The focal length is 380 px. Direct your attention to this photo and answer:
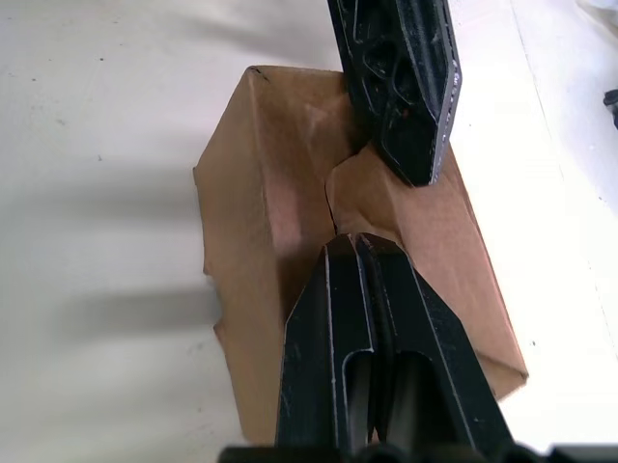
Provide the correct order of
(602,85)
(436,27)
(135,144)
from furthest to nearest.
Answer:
(602,85) → (135,144) → (436,27)

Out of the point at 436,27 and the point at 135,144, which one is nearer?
the point at 436,27

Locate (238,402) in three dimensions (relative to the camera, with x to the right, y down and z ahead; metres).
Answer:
(-0.023, 0.056, 0.123)

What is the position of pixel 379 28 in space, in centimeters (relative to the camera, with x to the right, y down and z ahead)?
(1.8, -5.3, 9.9)

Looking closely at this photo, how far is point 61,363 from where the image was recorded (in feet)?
0.362

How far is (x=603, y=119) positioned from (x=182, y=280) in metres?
0.368

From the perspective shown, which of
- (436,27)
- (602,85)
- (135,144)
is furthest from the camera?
(602,85)

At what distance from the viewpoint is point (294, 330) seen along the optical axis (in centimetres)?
6.6

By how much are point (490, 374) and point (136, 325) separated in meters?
0.107

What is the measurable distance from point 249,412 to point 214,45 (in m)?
0.149

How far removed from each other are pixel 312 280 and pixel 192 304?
7.0 cm

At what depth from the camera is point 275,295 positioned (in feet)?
0.294

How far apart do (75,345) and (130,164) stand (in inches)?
2.50

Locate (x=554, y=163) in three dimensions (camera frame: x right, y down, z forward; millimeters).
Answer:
(177, -48, 271)

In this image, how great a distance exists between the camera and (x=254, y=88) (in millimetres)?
101

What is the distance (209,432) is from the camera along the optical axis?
0.121m

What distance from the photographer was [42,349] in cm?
10.9

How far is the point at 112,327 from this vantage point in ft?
0.391

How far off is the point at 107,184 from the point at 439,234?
111 millimetres

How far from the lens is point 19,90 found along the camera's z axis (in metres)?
0.129

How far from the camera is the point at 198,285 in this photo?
0.136m

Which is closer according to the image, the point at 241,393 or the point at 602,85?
the point at 241,393

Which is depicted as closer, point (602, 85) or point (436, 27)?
point (436, 27)
